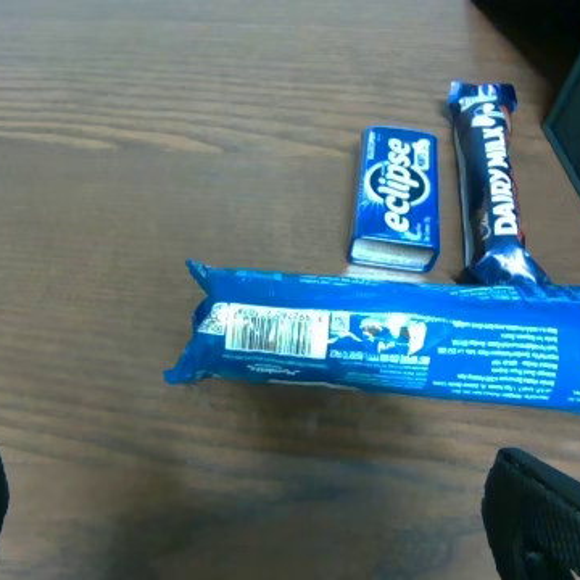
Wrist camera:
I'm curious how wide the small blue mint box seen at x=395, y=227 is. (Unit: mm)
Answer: 36 mm
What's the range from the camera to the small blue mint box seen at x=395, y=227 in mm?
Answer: 235 mm
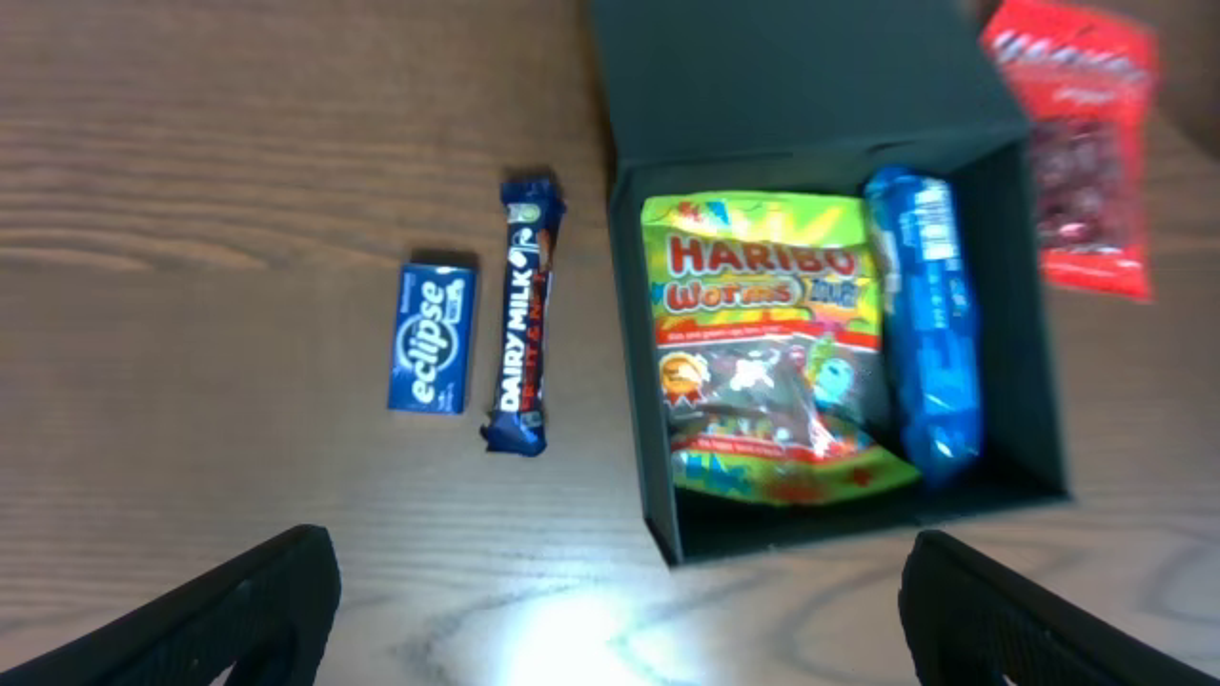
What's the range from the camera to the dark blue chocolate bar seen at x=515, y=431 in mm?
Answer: 321 mm
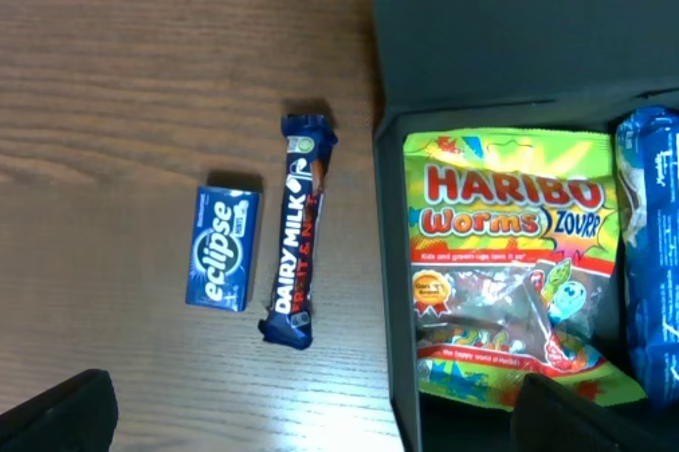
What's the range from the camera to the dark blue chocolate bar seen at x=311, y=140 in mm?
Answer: 262 mm
